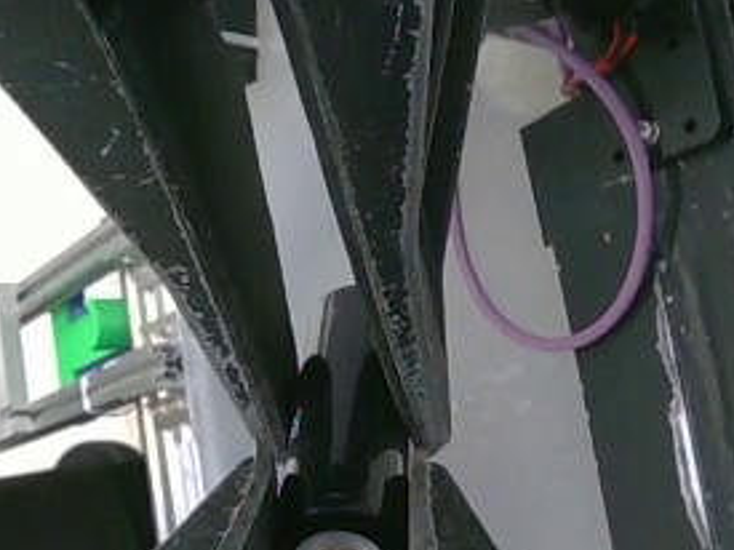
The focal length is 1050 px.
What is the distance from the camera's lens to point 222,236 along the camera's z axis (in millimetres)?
140

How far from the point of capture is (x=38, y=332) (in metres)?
1.02

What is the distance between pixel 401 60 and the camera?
0.12 meters

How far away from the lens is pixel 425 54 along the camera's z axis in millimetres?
121

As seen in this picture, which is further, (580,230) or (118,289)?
(118,289)

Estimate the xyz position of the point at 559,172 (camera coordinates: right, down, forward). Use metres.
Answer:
(0.098, -0.052, 0.539)

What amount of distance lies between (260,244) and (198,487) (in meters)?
0.70

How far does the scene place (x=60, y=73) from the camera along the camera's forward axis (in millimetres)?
121

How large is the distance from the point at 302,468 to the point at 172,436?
73.9 centimetres

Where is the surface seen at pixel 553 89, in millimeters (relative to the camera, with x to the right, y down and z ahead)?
(96, -94, 544)

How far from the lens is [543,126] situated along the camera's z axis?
0.55 meters

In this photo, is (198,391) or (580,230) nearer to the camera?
(580,230)

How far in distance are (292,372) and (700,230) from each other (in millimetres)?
362

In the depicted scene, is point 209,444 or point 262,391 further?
point 209,444

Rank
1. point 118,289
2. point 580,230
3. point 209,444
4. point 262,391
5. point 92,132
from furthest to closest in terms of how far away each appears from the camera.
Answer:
point 118,289
point 209,444
point 580,230
point 262,391
point 92,132

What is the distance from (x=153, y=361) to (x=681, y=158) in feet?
1.60

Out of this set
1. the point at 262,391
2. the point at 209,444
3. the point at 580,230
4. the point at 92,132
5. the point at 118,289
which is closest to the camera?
the point at 92,132

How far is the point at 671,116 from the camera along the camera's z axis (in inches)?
19.06

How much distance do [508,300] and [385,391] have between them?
0.41 m

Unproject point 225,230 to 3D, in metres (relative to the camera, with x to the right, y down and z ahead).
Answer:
(-0.019, -0.006, 0.141)

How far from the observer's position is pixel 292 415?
0.15 metres

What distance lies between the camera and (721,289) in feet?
1.53

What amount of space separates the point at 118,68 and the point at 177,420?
0.75 m
